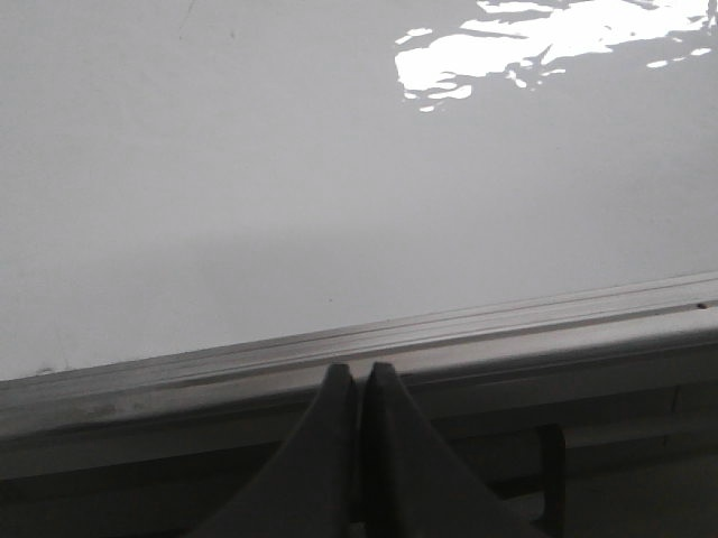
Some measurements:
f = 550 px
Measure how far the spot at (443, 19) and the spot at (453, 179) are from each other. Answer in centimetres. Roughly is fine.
6 cm.

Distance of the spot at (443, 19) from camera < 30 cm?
Yes.

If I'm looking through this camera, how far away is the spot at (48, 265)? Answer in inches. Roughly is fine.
8 in.

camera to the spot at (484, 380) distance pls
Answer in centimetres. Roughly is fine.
17 cm.

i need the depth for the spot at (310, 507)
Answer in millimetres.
66 mm.

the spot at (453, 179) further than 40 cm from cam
No.

